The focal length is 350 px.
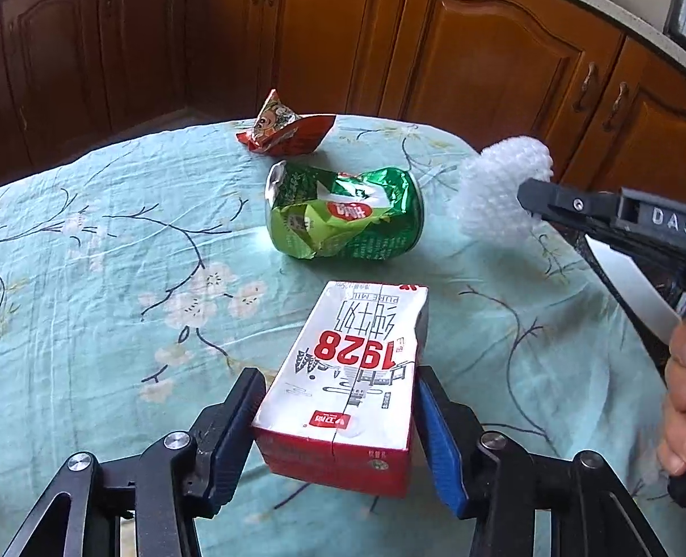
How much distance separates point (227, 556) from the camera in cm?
9.3

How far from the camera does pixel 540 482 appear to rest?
62mm

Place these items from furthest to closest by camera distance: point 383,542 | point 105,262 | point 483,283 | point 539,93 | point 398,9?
point 398,9 > point 539,93 > point 483,283 > point 105,262 > point 383,542

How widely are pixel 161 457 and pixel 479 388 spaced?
146 millimetres

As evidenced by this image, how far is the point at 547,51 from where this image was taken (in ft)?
1.506

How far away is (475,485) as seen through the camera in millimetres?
62

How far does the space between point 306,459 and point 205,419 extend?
3.1cm

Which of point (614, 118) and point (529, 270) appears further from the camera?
point (614, 118)

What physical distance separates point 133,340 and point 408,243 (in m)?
0.148

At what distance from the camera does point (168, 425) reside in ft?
0.402

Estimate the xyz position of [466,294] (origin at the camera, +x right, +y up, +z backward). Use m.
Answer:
(0.074, -0.009, -0.201)

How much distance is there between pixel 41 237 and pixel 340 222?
0.203 meters

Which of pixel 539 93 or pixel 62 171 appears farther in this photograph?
pixel 539 93

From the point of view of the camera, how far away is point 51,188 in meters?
0.203

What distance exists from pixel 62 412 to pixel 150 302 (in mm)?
74

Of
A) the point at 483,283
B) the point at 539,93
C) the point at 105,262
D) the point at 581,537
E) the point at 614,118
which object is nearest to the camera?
the point at 581,537

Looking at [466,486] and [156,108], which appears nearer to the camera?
[466,486]

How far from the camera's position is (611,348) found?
0.191 metres

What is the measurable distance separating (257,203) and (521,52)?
1.994 ft

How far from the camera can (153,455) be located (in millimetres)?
65

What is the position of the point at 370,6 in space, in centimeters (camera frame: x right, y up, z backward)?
(6.6, 61.1, -61.1)

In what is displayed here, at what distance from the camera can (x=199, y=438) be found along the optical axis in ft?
0.248

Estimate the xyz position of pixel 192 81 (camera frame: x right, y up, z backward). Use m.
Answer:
(-0.583, 0.774, -1.120)
